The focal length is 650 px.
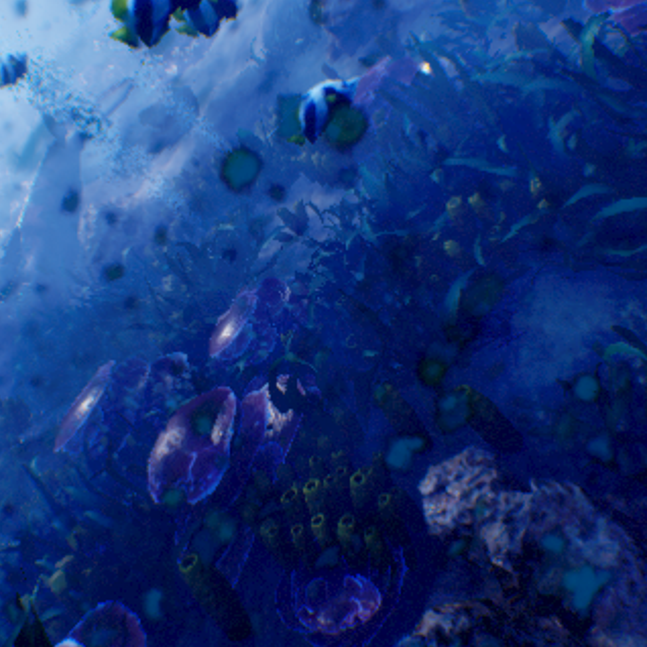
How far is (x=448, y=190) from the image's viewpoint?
6.30 metres

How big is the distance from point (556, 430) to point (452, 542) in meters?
0.99

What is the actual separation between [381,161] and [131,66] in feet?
76.4

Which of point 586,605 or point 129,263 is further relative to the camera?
point 129,263

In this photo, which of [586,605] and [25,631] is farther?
[586,605]

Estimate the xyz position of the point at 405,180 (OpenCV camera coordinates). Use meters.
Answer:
(0.83, -1.52, 6.86)

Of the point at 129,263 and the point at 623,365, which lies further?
the point at 129,263

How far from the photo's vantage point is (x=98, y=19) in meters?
32.6

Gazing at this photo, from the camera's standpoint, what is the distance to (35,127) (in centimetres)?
3128

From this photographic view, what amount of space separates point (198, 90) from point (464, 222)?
11.9m

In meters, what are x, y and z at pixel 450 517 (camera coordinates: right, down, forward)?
(0.69, 1.08, 3.77)

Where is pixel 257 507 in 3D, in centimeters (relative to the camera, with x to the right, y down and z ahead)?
(-51, 134, 481)

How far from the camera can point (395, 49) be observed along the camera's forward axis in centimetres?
994

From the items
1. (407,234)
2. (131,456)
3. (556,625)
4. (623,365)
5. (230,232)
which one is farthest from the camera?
(230,232)

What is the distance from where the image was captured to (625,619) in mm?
3003

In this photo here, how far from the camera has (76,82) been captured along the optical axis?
29901 millimetres

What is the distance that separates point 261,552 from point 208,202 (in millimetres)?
7695

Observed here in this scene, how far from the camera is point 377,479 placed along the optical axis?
4.56 meters

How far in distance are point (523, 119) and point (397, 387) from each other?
110 inches

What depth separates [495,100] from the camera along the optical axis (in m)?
6.29

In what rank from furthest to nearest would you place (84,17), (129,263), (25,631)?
(84,17)
(129,263)
(25,631)

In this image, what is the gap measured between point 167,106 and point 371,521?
39.2 feet

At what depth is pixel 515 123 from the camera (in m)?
6.54
